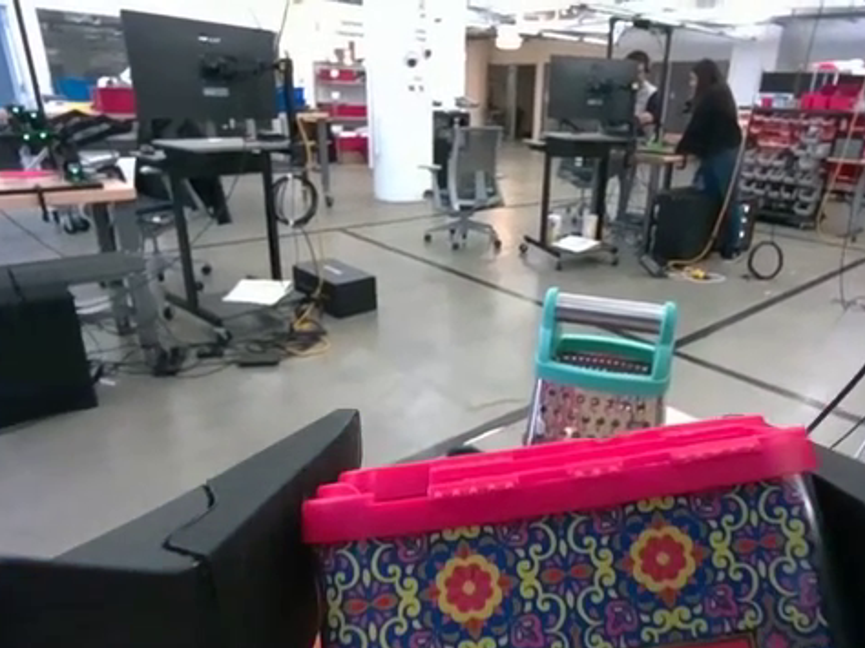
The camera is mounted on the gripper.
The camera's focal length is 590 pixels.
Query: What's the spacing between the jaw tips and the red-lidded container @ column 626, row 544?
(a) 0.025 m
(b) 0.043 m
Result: b
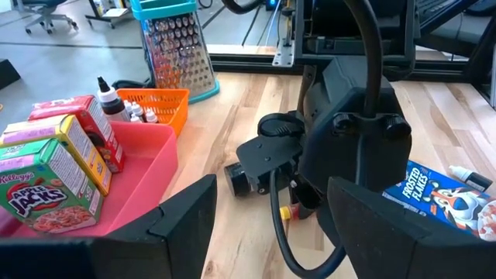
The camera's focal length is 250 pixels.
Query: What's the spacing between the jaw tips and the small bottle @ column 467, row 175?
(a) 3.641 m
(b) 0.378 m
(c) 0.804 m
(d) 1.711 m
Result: b
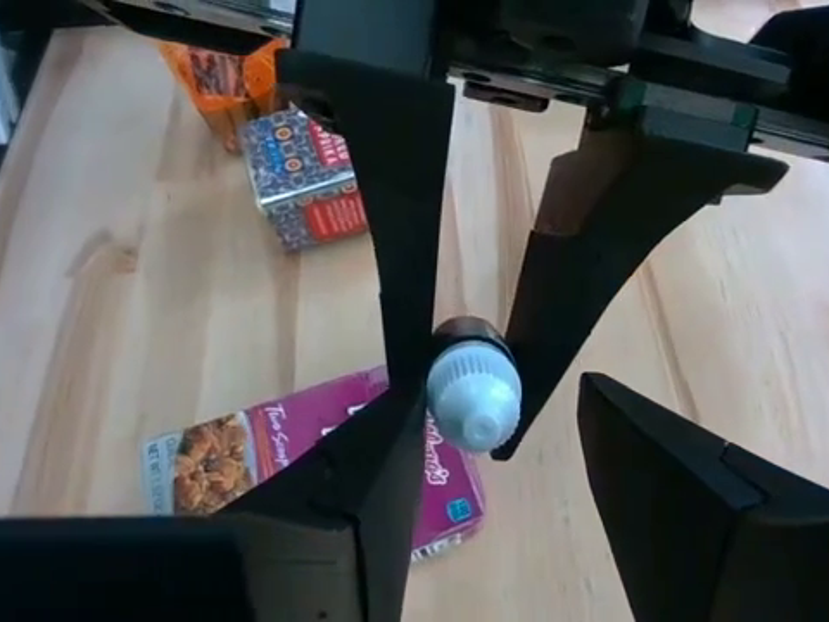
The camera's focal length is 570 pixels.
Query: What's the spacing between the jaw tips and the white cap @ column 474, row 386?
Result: 0.015 m
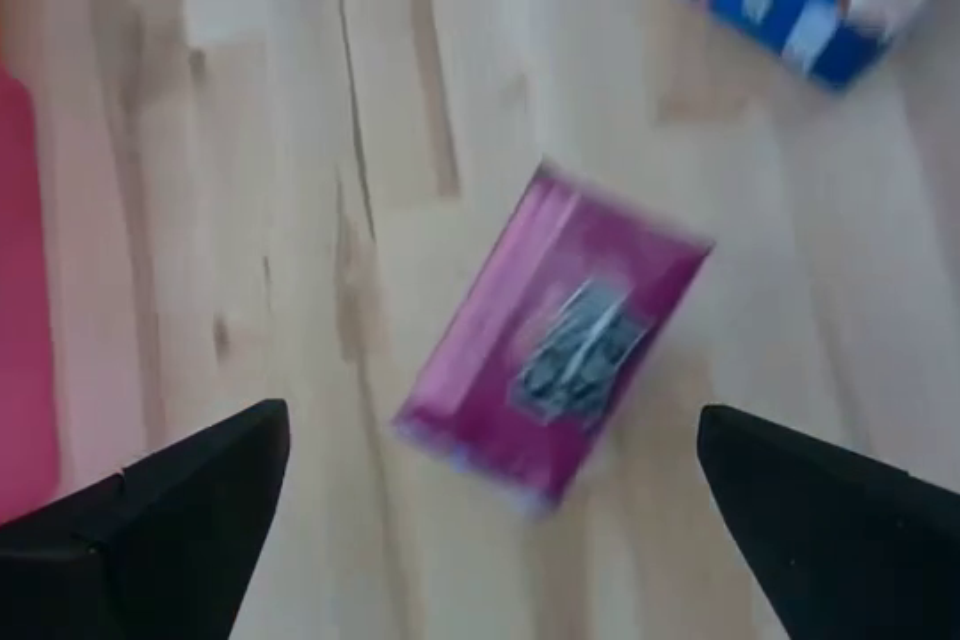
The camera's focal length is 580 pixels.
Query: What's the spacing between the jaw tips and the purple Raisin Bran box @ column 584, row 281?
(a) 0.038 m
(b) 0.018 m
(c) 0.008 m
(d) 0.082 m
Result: a
